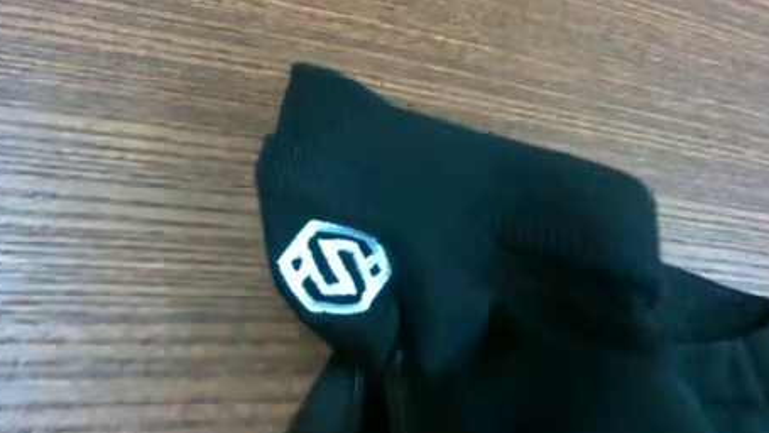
the black fabric at x=539, y=354 z-depth ... 11.3 cm.
depth of the white logo at x=337, y=288 ... 9.8 cm.
the white logo at x=337, y=288 grip opening ... 1.8 cm.
